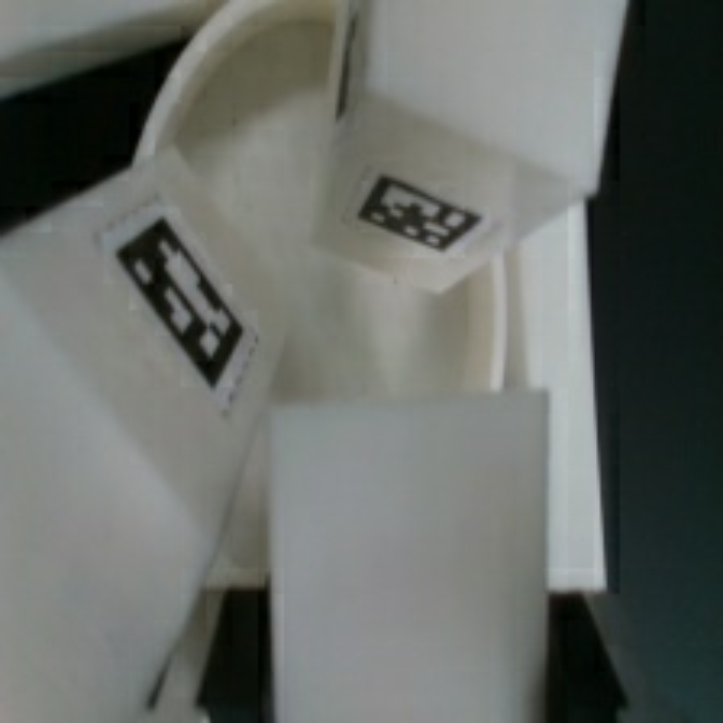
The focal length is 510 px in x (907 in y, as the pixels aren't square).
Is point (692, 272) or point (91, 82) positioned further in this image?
point (692, 272)

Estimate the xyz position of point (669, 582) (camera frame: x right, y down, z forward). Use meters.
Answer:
(0.119, 0.050, 0.202)

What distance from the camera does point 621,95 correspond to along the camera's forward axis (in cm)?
17.6

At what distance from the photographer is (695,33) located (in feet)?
0.589

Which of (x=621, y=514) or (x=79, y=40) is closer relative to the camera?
(x=79, y=40)

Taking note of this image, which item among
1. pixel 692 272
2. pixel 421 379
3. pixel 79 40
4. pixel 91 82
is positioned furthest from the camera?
pixel 692 272

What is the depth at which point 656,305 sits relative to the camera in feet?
0.615

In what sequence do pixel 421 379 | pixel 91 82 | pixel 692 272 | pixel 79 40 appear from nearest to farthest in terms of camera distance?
pixel 79 40 → pixel 91 82 → pixel 421 379 → pixel 692 272

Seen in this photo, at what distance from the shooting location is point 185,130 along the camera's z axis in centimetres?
14.6

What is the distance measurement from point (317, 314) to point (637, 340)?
118 mm

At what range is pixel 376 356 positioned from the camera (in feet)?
0.538

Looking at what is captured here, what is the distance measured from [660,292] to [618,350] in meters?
0.020

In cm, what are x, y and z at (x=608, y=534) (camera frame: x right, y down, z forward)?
(9.1, 3.8, 19.3)

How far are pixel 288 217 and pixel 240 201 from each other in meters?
0.014

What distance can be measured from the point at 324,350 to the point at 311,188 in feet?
0.093

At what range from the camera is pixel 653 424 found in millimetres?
193

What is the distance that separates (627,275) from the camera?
0.184 meters

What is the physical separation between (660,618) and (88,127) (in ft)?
0.733

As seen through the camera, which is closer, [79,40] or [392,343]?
[79,40]

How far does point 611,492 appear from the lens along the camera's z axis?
192 millimetres

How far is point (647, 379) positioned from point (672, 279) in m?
0.022

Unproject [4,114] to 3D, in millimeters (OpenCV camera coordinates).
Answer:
(-98, -37, 138)

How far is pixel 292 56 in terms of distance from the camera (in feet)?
0.491
